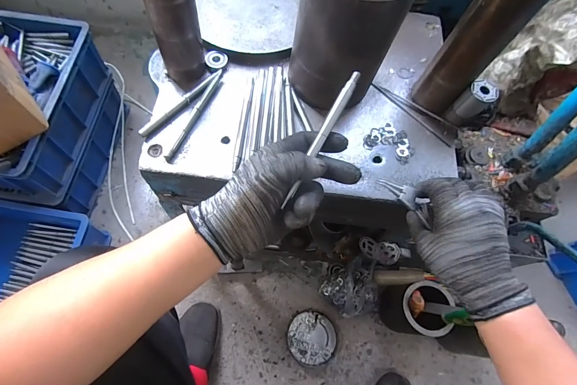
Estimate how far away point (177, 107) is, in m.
0.476
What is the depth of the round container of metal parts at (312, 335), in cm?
78.2
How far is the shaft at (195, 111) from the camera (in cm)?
47.8
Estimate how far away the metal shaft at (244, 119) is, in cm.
47.8
